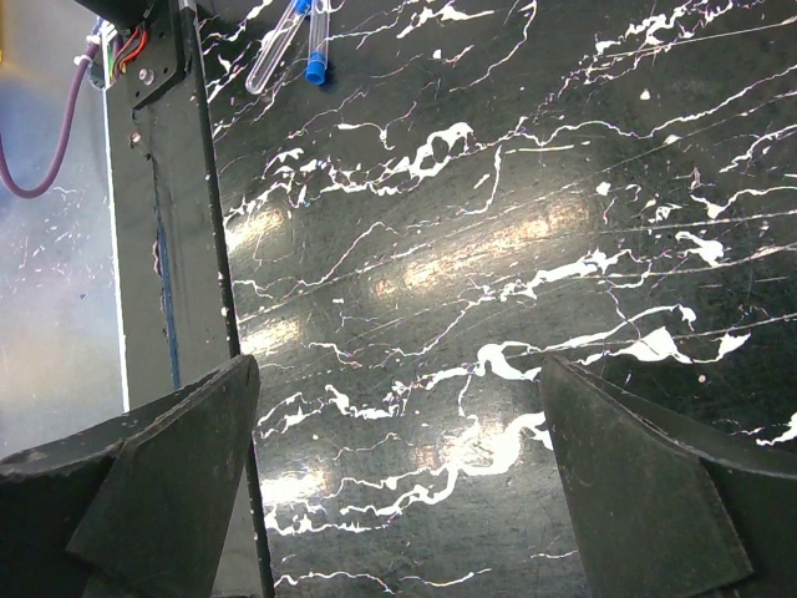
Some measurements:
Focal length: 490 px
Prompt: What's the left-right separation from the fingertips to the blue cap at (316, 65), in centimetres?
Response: 5.6cm to the left

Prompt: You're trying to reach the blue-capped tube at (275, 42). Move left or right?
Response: left

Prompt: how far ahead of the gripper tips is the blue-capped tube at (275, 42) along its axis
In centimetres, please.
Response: 31.1cm

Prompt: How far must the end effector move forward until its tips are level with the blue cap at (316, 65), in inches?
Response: 10.1in

